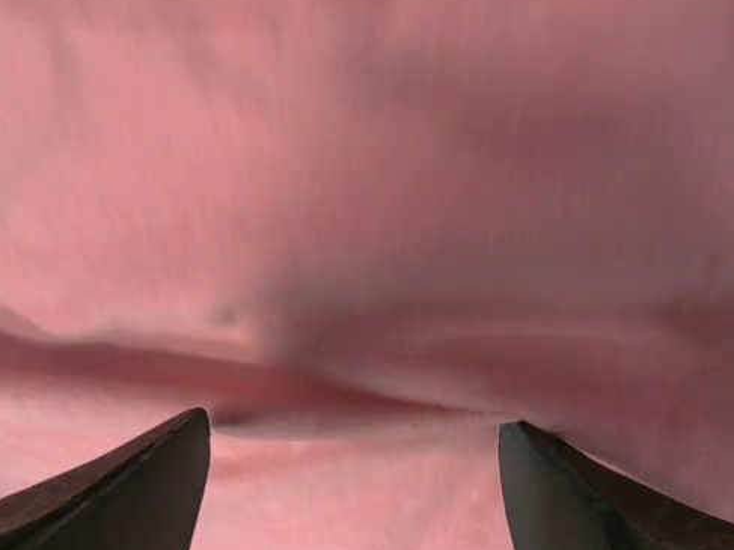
What's the approach distance from the fingertips to the cloth at pixel <376, 226> (inches)? Answer in JSON. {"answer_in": 0.6}
Looking at the image, how far left or right of the fingertips is the cloth at pixel <376, 226> (inches)? Answer in JSON. Use signs: + is left. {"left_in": -0.2}
